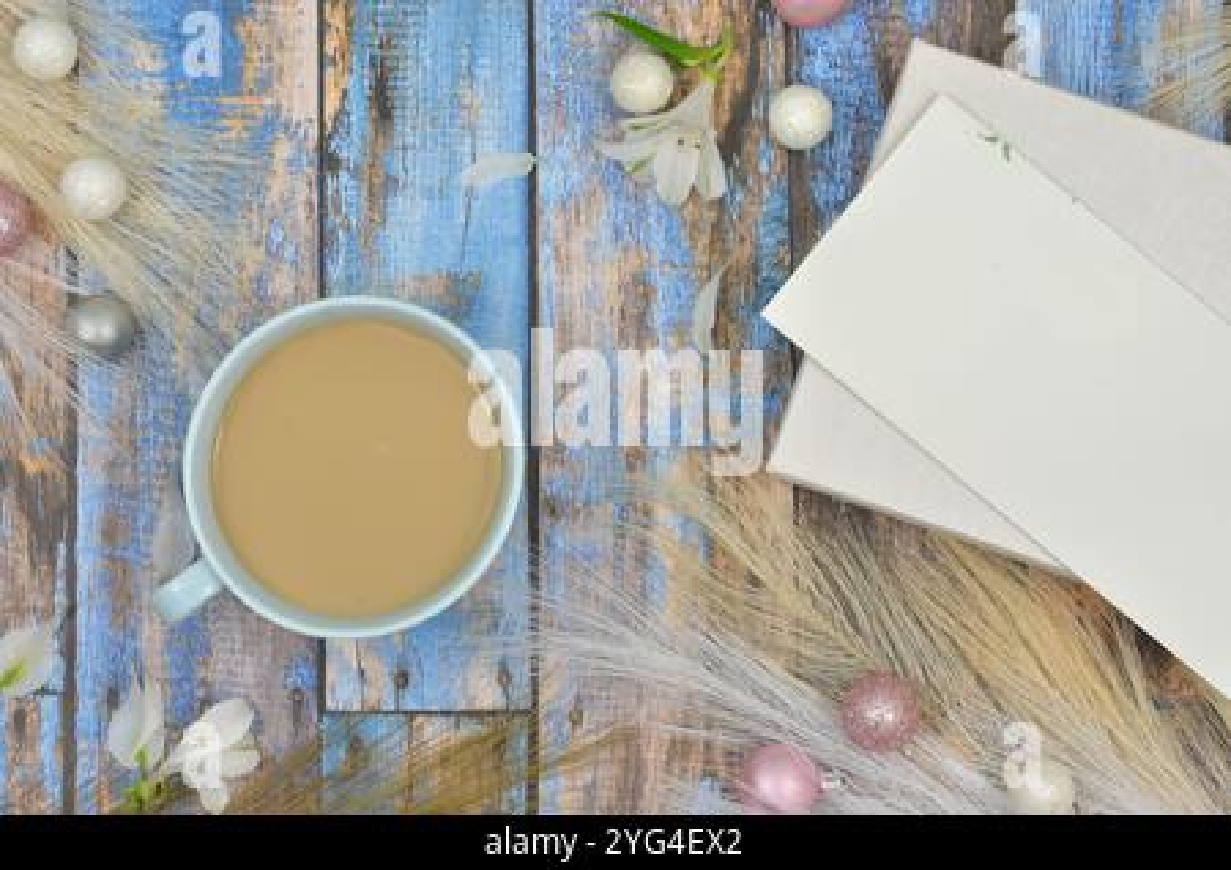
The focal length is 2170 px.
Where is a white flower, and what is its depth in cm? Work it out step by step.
Position in the image: (674, 149)
Edge pixels: (600, 151), (715, 146)
Apparent size = √((715 − 600)² + (151 − 146)²) = 115 px
Real size ≈ 3.4 cm
Depth = focal length × real size / apparent size = 2170 × 3.4 / 115 = 64.2 cm
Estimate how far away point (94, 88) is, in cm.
64.9
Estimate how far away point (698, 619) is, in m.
0.647
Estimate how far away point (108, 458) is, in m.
0.649
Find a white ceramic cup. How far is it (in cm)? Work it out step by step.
Position in the image: (201, 493)
Edge pixels: (160, 614), (485, 354)
Apparent size = √((485 − 160)² + (614 − 354)²) = 416 px
Real size ≈ 11.6 cm
Depth = focal length × real size / apparent size = 2170 × 11.6 / 416 = 60.5 cm
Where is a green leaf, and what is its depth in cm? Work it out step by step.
Position in the image: (674, 42)
Edge pixels: (600, 15), (726, 58)
Apparent size = √((726 − 600)² + (58 − 15)²) = 133 px
Real size ≈ 3.9 cm
Depth = focal length × real size / apparent size = 2170 × 3.9 / 133 = 63.6 cm
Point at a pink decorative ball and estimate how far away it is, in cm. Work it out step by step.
Position in the image: (781, 781)
Edge pixels: (739, 778), (822, 786)
Apparent size = √((822 − 739)² + (786 − 778)²) = 83 px
Real size ≈ 2.4 cm
Depth = focal length × real size / apparent size = 2170 × 2.4 / 83 = 62.7 cm
